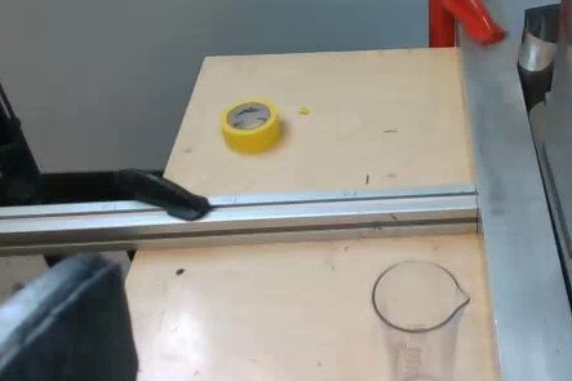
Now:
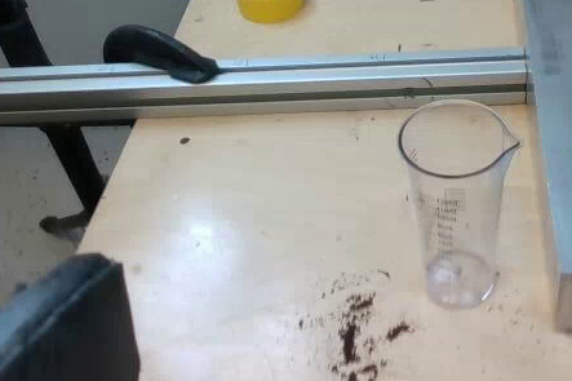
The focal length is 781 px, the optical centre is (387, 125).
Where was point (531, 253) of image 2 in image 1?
[483, 376]
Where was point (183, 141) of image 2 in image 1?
[179, 272]
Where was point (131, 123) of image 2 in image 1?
[130, 253]
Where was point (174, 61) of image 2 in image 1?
[171, 201]
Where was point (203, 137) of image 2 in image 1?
[197, 268]
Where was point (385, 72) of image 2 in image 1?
[356, 208]
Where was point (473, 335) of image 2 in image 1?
out of view
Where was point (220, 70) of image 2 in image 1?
[211, 207]
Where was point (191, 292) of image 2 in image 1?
out of view
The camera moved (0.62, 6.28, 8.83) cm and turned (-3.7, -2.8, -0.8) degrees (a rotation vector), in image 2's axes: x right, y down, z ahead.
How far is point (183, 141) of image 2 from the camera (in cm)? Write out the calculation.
Match in image 1: (179, 272)
Lens distortion: small
Corrected for the turn = (179, 272) rotated by (3.7, 2.8, 0.8) degrees = (220, 216)
Disparity in y = 216 - 141 = 75 px
Pixels from centre = 216 - 125 = 91 px
Depth = (focal length * move down - pixels from centre * move ahead) / disparity = (781 * 6.28 - 91 * 8.83) / 75 = (4904.68 - 803.53) / 75 = 4101.15 / 75 = 54.7 cm
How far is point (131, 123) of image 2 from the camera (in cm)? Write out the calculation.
Match in image 1: (130, 253)
Lens distortion: small
Corrected for the turn = (130, 253) rotated by (3.7, 2.8, 0.8) degrees = (172, 197)
Disparity in y = 197 - 123 = 74 px
Pixels from centre = 197 - 125 = 72 px
Depth = (focal length * move down - pixels from centre * move ahead) / disparity = (781 * 6.28 - 72 * 8.83) / 74 = (4904.68 - 635.76) / 74 = 4268.92 / 74 = 57.7 cm
